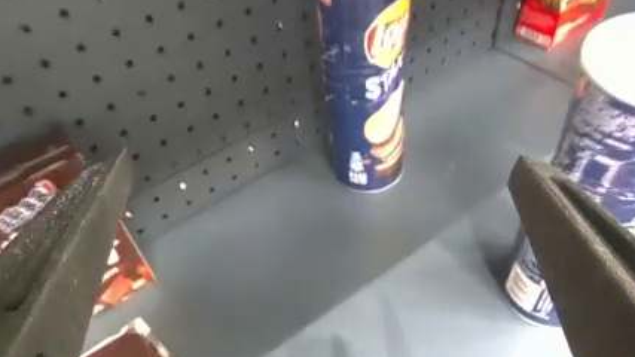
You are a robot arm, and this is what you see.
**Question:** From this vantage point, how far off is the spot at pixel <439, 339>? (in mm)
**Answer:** about 355mm

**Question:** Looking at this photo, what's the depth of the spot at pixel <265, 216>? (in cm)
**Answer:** about 44.7cm

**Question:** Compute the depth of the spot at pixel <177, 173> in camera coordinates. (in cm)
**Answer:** about 41.7cm

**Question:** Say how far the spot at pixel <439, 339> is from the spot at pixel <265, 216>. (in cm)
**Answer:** about 18.3cm

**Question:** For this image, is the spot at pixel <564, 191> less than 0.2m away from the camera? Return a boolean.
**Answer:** true

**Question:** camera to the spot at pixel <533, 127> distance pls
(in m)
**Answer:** about 0.501m

